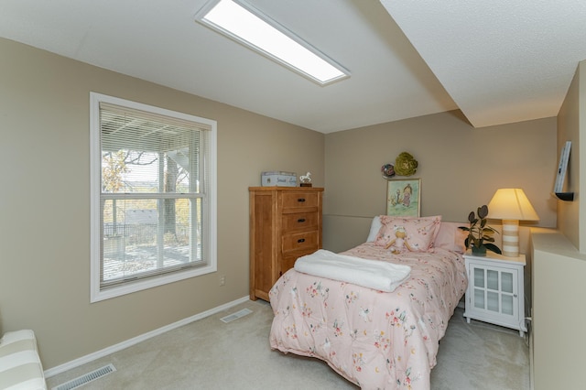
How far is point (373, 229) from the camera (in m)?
3.68
